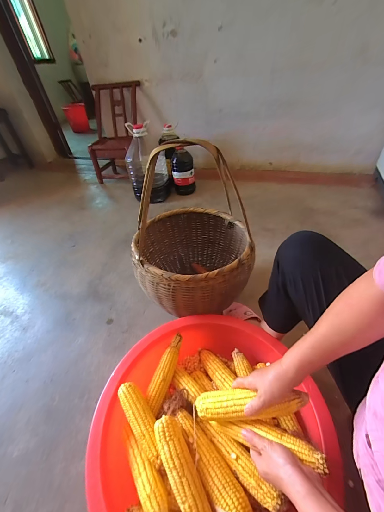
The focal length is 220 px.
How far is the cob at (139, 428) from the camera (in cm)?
51.9
